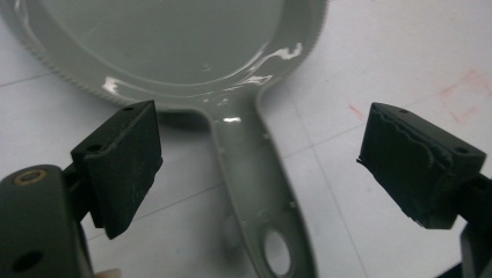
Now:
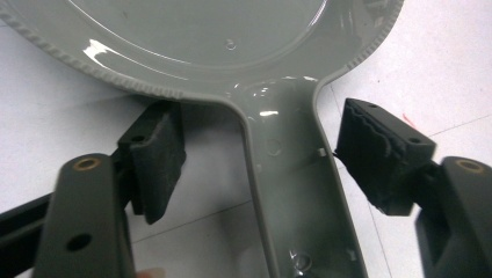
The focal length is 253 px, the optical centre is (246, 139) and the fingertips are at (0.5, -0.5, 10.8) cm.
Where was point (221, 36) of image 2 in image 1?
[198, 62]
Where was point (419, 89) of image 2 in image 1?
[362, 83]
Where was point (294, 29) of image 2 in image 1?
[253, 49]
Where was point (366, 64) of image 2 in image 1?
[314, 68]
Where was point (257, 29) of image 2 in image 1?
[224, 53]
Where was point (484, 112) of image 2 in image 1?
[421, 96]
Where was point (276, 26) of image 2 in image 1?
[239, 49]
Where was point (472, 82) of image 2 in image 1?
[408, 73]
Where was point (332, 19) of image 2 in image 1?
[280, 39]
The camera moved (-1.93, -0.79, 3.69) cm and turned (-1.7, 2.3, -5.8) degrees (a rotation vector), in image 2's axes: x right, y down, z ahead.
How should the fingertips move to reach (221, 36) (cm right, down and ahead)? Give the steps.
In image 1: (198, 62)
Lens distortion: small
With the camera's turn undone = (198, 62) rotated by (1.7, -2.3, 5.8) degrees = (195, 48)
Parallax in x = 195 − 221 = -26 px
Pixels from centre = 195 − 246 = -51 px
Depth = (focal length × move right − pixels from centre × move ahead) ÷ parallax = (253 × (-1.93) − (-51) × 3.69) ÷ (-26) = (-488.29 − (-188.19)) ÷ (-26) = -300.1 ÷ (-26) = 11.5 cm
Right of the camera = (x − centre x) × depth ÷ focal length = (221 − 246) × 11.5 ÷ 253 = -1.1 cm
Down from the camera = (y − centre y) × depth ÷ focal length = (36 − 139) × 11.5 ÷ 253 = -4.7 cm
Offset = (right, down, depth) − fingertips = (-1.1, -4.7, 11.5) − (0.5, -0.5, 10.8) = (-1.6, -4.2, 0.7) cm
Between the fingers? no
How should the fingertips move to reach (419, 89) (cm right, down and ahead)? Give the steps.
In image 1: (362, 83)
Lens distortion: small
With the camera's turn undone = (362, 83) rotated by (1.7, -2.3, 5.8) degrees = (356, 88)
Parallax in x = 356 − 419 = -63 px
Pixels from centre = 356 − 246 = 110 px
Depth = (focal length × move right − pixels from centre × move ahead) ÷ parallax = (253 × (-1.93) − 110 × 3.69) ÷ (-63) = (-488.29 − 405.9) ÷ (-63) = -894.19 ÷ (-63) = 14.2 cm
Right of the camera = (x − centre x) × depth ÷ focal length = (419 − 246) × 14.2 ÷ 253 = 9.7 cm
Down from the camera = (y − centre y) × depth ÷ focal length = (89 − 139) × 14.2 ÷ 253 = -2.8 cm
Offset = (right, down, depth) − fingertips = (9.7, -2.8, 14.2) − (0.5, -0.5, 10.8) = (9.2, -2.3, 3.4) cm
Between the fingers? no
